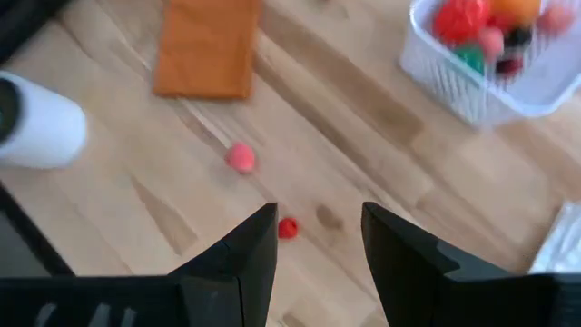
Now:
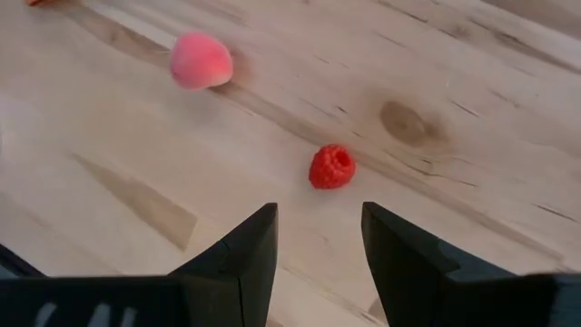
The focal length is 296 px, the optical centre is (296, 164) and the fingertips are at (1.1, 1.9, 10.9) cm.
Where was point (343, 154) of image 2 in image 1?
[294, 223]
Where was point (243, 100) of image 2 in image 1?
[252, 181]
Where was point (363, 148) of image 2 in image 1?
[304, 223]
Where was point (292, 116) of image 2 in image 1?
[274, 197]
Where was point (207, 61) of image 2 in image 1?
[244, 158]
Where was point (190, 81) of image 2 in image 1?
[233, 164]
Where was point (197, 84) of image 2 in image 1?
[236, 166]
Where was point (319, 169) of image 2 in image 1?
[282, 226]
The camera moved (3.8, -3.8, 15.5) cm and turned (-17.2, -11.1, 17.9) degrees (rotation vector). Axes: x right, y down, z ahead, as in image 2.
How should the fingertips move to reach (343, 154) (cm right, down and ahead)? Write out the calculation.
Same point in image 1: (294, 223)
Lens distortion: small
Corrected for the turn = (294, 223) rotated by (17.2, 11.1, -17.9) degrees = (356, 123)
Parallax in y = 123 - 154 = -31 px
Pixels from centre = 123 - 164 = -41 px
Depth = (focal length · move down - pixels from centre · move ahead) / parallax = (296 · (-3.8) - (-41) · 15.5) / (-31) = (-1124.8 - (-635.5)) / (-31) = -489.3 / (-31) = 15.8 cm
Right of the camera = (x - centre x) · depth / focal length = (343 - 296) · 15.8 / 296 = 2.5 cm
Down from the camera = (y - centre y) · depth / focal length = (154 - 164) · 15.8 / 296 = -0.5 cm
Offset = (right, down, depth) - fingertips = (2.5, -0.5, 15.8) - (1.1, 1.9, 10.9) = (1.4, -2.4, 4.9) cm
Would the fingertips close on that exact spot? no
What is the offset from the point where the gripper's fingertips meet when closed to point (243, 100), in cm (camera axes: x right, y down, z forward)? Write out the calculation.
Same point in image 1: (252, 181)
Lens distortion: small
Corrected for the turn = (252, 181) rotated by (17.2, 11.1, -17.9) degrees = (302, 96)
Parallax in x = 302 - 243 = 59 px
Pixels from centre = 302 - 296 = 6 px
Depth = (focal length · move right - pixels from centre · move ahead) / parallax = (296 · 3.8 - 6 · 15.5) / 59 = (1124.8 - 93) / 59 = 1031.8 / 59 = 17.5 cm
Right of the camera = (x - centre x) · depth / focal length = (243 - 296) · 17.5 / 296 = -3.1 cm
Down from the camera = (y - centre y) · depth / focal length = (100 - 164) · 17.5 / 296 = -3.8 cm
Offset = (right, down, depth) - fingertips = (-3.1, -3.8, 17.5) - (1.1, 1.9, 10.9) = (-4.2, -5.7, 6.6) cm
Would the fingertips close on that exact spot? no
